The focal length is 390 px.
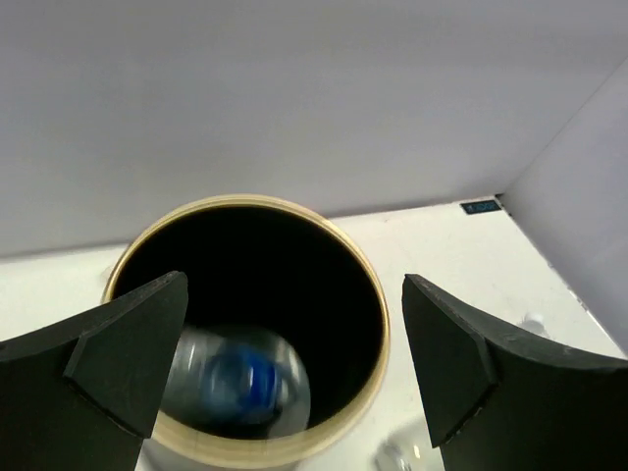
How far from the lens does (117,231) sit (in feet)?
1.91

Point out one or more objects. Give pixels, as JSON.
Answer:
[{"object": "blue label", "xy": [235, 388]}]

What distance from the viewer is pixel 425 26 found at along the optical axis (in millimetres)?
486

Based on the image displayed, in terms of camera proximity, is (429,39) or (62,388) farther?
(429,39)

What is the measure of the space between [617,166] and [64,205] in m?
0.94

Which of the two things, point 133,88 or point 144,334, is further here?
point 133,88

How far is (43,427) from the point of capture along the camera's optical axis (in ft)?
0.23

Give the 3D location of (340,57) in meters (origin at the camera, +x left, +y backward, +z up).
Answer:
(-0.043, -0.479, 0.227)

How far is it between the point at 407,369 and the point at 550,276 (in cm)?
42.1

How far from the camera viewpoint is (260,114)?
0.51 m

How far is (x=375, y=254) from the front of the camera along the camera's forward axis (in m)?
0.71

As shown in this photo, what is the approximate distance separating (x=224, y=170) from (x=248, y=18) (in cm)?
21.5

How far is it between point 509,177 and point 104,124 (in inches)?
32.62

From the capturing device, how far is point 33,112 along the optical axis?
0.40 metres

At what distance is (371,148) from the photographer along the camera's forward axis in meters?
0.63

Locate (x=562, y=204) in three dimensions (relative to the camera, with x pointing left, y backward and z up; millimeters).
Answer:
(-549, -818, 74)

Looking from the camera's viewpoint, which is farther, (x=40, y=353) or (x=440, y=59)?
(x=440, y=59)

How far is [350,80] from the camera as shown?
51.3 cm
